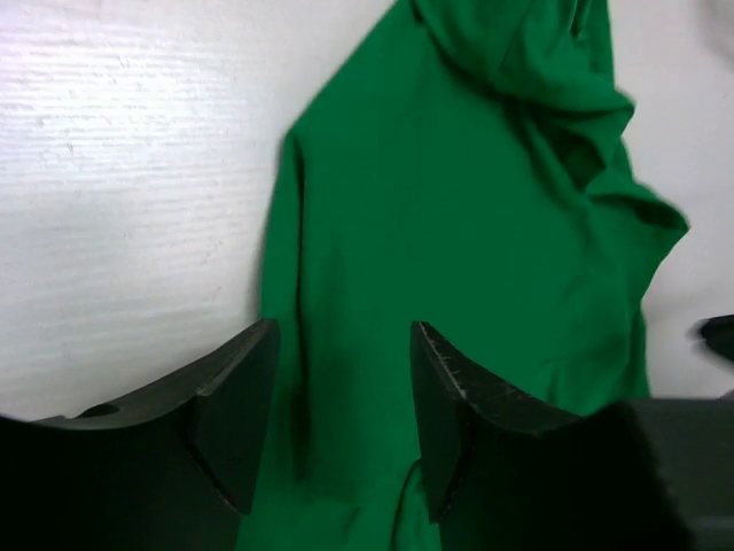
> Point (x=221, y=37) from point (x=315, y=198), distance in mm?
75
> Is the distance from the camera to point (x=561, y=352) smaller than the distance from the camera to point (x=221, y=37)? Write 1 for yes and 0 for no.
0
> What's the range from the camera to point (x=514, y=92) in mm?
242
> From where this photo was taken, how far away is point (x=315, y=198) in mm?
196
